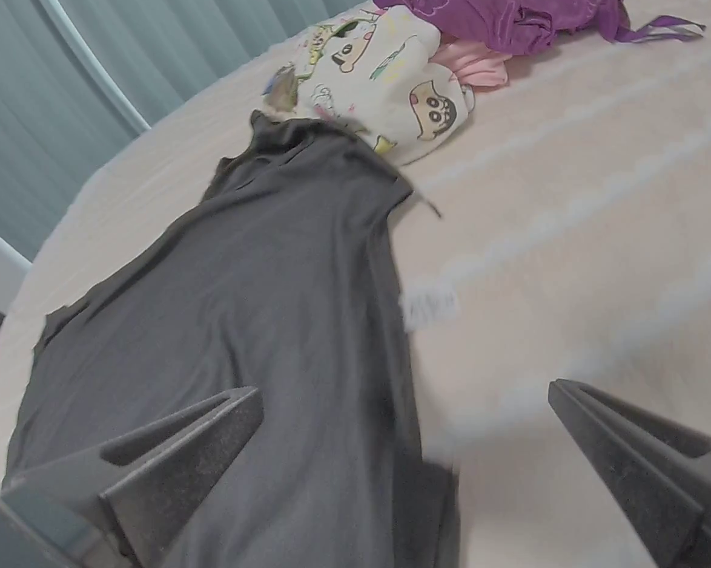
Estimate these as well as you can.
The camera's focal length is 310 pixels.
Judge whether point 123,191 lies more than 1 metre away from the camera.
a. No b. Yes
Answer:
a
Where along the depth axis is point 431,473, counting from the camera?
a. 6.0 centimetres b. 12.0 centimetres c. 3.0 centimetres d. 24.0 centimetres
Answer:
b
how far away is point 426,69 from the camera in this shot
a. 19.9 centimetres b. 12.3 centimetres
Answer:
a
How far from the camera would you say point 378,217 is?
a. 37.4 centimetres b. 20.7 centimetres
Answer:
b
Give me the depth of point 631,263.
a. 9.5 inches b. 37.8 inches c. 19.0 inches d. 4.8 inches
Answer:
d
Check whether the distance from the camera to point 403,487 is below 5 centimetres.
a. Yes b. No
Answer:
b
